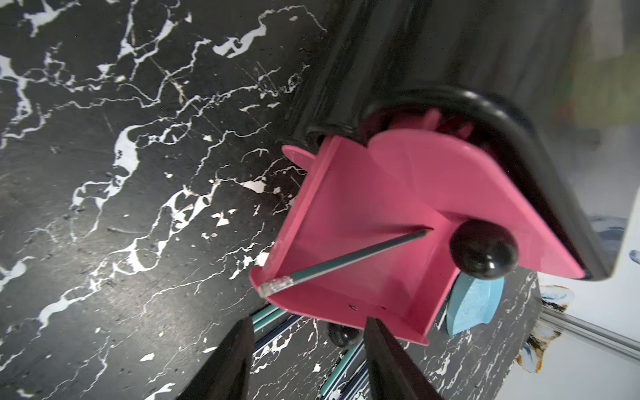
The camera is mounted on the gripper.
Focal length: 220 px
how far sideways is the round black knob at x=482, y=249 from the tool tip Right 91 mm.
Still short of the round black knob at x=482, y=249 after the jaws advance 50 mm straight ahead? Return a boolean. False
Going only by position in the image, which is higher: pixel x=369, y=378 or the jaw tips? The jaw tips.
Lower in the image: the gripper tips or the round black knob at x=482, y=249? The gripper tips.
